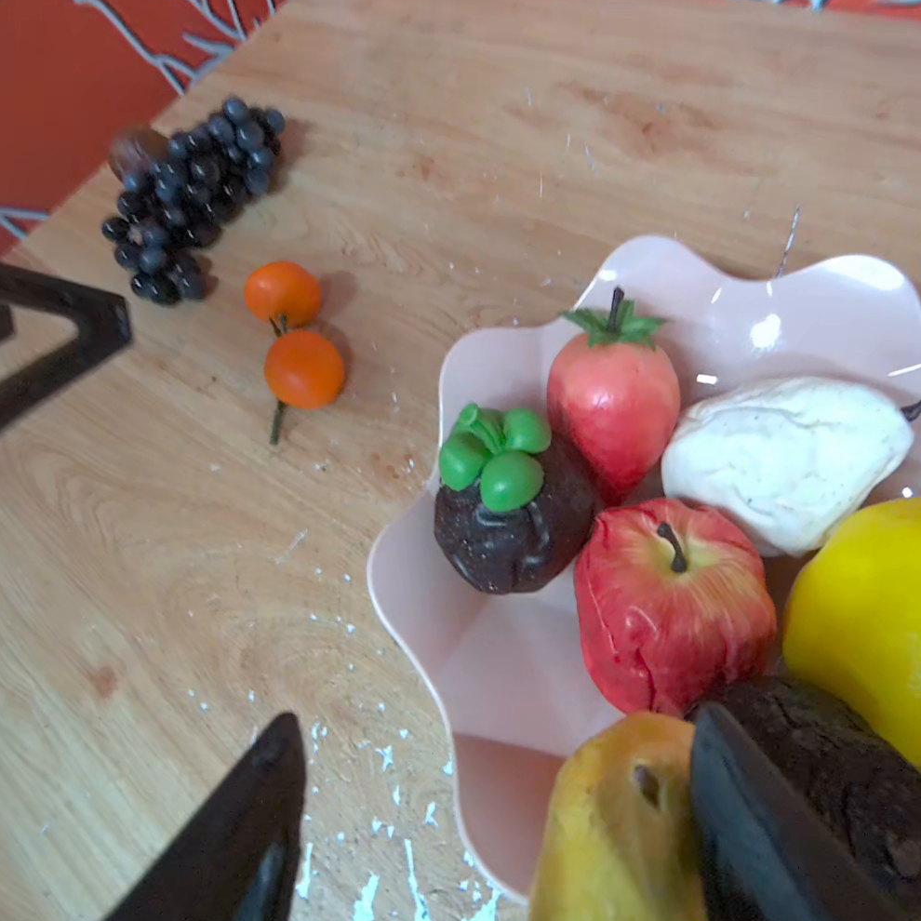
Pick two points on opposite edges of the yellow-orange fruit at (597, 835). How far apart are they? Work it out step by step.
Physical size ≈ 2.1 cm
Opposite edges: (543, 835), (694, 835)
Size in the image = 694 - 543 = 151 px
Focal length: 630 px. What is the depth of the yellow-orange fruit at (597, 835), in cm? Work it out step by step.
Distance from the camera = focal length · physical size / size in the image = 630 · 2.1 / 151 = 8.8 cm
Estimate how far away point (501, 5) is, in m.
0.552
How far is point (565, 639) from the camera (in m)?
0.258
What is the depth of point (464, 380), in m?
0.280
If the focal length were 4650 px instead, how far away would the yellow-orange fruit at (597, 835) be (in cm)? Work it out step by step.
Distance from the camera = focal length · physical size / size in the image = 4650 · 2.1 / 151 = 64.7 cm
